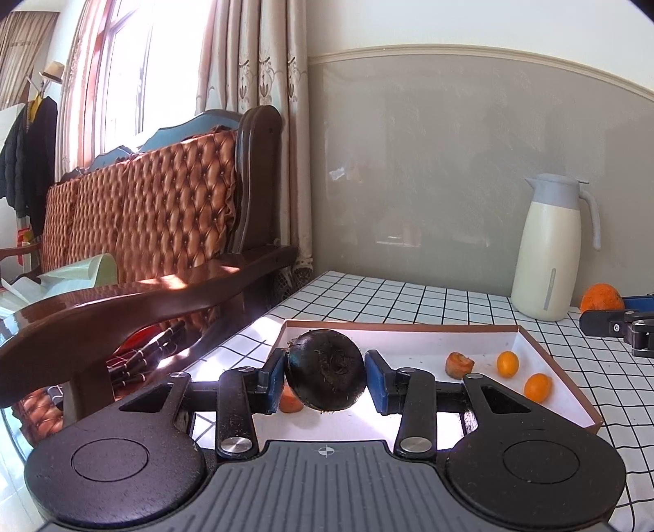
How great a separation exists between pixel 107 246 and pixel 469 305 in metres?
1.041

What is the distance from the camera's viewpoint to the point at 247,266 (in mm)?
543

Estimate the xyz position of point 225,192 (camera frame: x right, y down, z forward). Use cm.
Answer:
(-21.6, -15.7, 61.6)

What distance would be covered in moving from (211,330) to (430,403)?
578mm

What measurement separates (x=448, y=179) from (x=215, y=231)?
51.2cm

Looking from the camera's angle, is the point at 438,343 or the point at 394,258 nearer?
the point at 438,343

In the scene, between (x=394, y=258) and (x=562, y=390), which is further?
(x=394, y=258)

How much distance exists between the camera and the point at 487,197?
58.6 cm

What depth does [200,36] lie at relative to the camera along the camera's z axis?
0.684 m

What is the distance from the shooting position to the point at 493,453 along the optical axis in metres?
0.050

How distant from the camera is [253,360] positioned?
0.374m

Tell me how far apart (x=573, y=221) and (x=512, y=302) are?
0.207 m

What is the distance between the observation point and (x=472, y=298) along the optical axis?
1.886 feet

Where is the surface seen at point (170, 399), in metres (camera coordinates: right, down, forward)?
(-0.045, 0.038, 0.074)

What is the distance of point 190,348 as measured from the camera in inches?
20.51

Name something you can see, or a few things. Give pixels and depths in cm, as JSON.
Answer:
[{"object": "checked tablecloth", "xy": [409, 299], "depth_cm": 57.5}, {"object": "shallow white tray", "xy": [409, 338], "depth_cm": 37.6}, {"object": "dark round fruit", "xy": [325, 371], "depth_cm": 12.8}, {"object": "grey lid", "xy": [555, 192], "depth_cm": 42.0}]

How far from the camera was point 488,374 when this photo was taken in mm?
329

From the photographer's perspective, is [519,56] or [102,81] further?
[102,81]
